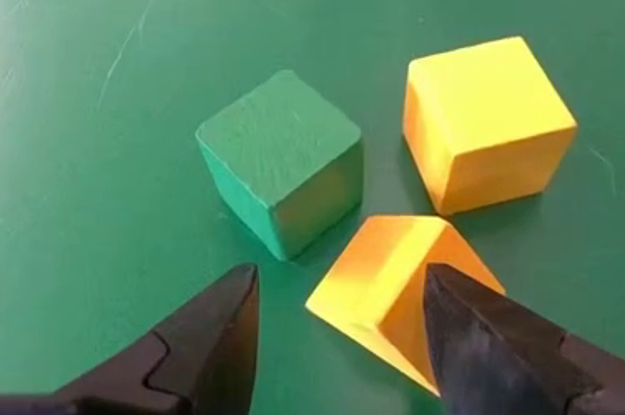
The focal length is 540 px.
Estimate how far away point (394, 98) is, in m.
0.17
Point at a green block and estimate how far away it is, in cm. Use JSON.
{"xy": [281, 140], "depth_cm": 12.4}
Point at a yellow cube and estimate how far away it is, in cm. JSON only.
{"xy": [487, 123], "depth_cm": 12.1}
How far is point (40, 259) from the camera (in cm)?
15.2
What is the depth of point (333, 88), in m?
0.17
